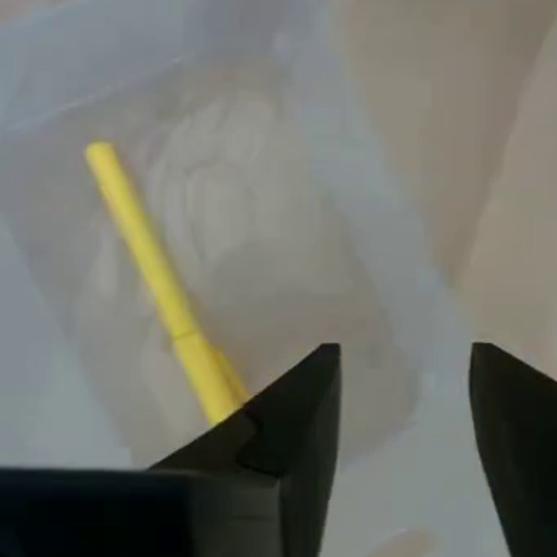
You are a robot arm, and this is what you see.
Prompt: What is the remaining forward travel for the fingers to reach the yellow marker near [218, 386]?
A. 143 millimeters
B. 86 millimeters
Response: B. 86 millimeters

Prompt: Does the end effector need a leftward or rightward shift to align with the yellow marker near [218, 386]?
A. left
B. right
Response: A. left

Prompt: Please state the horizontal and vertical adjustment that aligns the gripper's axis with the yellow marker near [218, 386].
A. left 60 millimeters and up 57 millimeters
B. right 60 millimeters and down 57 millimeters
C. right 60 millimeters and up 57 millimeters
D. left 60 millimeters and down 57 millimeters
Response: D. left 60 millimeters and down 57 millimeters

